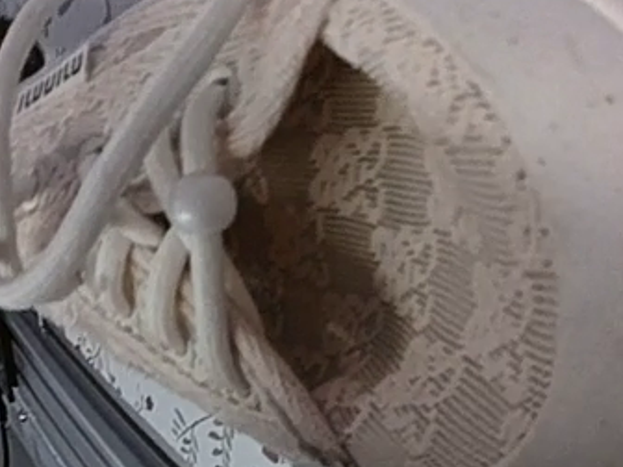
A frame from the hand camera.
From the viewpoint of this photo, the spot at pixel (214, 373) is 96 mm away.
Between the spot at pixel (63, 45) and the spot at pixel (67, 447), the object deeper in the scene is the spot at pixel (67, 447).
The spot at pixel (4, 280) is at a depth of 107 mm.
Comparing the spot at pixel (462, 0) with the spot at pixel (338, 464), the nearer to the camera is the spot at pixel (462, 0).
